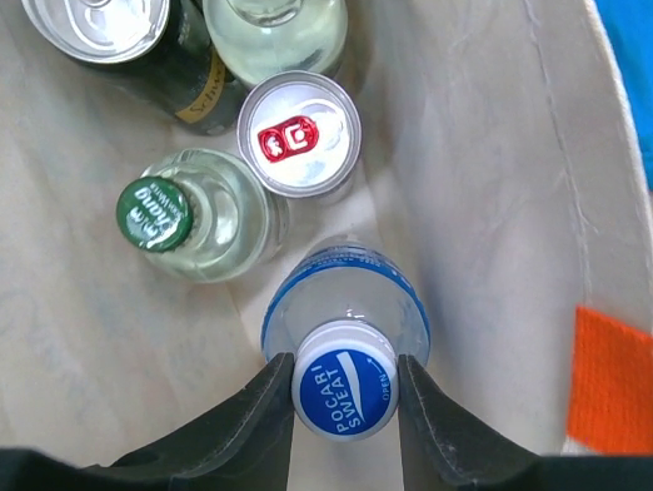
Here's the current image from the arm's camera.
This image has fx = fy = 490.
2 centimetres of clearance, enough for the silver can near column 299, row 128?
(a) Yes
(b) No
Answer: b
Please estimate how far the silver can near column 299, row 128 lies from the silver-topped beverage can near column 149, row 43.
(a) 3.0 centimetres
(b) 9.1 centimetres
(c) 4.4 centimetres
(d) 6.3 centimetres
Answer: d
